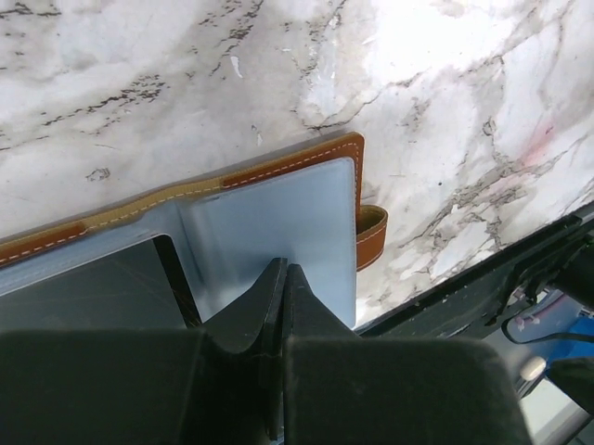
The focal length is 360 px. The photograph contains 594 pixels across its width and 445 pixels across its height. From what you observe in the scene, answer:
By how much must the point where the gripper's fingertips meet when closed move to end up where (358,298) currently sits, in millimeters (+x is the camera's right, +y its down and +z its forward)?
(42, 24, 71)

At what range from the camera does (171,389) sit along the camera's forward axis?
32 mm

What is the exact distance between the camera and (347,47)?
0.124 meters

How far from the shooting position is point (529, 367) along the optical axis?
63.4 centimetres

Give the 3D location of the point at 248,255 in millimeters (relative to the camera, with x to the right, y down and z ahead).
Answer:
(-19, 11, 136)

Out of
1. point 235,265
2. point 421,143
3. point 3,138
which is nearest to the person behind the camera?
point 3,138

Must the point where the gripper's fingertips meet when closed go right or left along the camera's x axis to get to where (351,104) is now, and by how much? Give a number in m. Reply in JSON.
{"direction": "right", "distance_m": 0.026}

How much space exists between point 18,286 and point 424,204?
0.595ft

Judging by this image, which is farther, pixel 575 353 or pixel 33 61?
pixel 575 353

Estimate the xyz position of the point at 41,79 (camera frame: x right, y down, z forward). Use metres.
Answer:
(-0.062, -0.035, 0.086)

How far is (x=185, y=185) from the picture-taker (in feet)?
0.384

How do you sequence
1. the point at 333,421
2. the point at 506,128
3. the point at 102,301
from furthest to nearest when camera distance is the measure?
the point at 506,128, the point at 102,301, the point at 333,421

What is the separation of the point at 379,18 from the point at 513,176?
167mm

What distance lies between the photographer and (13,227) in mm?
100

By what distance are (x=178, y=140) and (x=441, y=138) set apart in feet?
0.415

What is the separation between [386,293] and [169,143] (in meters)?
0.172

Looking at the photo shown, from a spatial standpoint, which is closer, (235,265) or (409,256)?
(235,265)

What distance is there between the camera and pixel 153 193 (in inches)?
4.44

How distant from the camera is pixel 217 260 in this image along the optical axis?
5.12 inches

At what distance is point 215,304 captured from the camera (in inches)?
5.53

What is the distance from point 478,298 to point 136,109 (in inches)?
12.90

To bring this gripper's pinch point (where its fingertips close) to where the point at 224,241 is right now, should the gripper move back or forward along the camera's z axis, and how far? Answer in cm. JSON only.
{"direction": "back", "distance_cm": 2.1}

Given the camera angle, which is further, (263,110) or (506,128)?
(506,128)

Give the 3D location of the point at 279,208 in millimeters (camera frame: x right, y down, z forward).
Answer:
(-7, -7, 132)

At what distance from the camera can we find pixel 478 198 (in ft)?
0.756

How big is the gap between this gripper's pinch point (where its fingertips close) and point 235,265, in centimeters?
2.3

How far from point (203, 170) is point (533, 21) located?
16.5 centimetres
